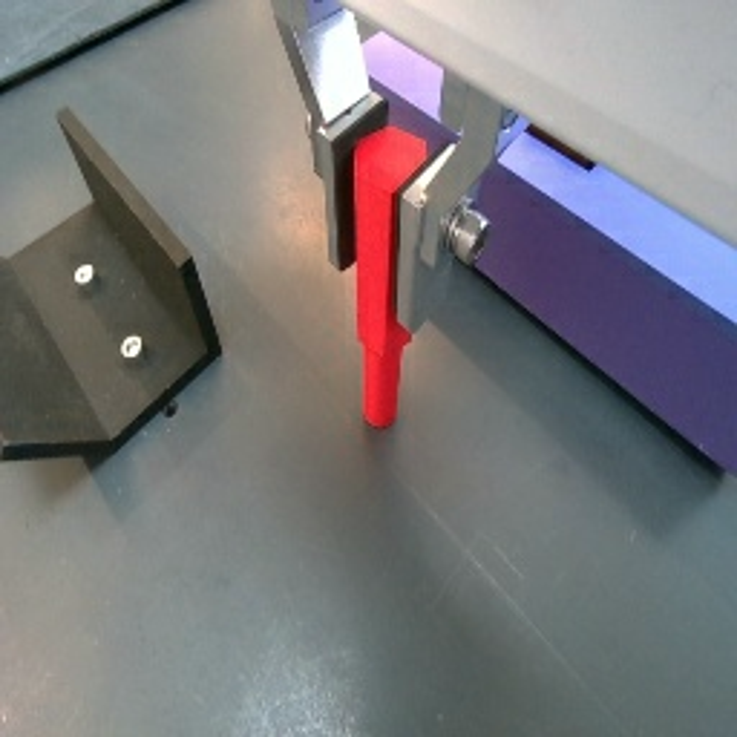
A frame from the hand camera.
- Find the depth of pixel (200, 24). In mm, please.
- 369 mm
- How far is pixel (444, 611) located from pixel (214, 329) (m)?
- 0.135 m
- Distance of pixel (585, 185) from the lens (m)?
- 0.188 m
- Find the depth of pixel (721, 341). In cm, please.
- 16.0 cm
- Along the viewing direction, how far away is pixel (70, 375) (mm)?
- 204 mm
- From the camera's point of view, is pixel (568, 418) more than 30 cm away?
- No
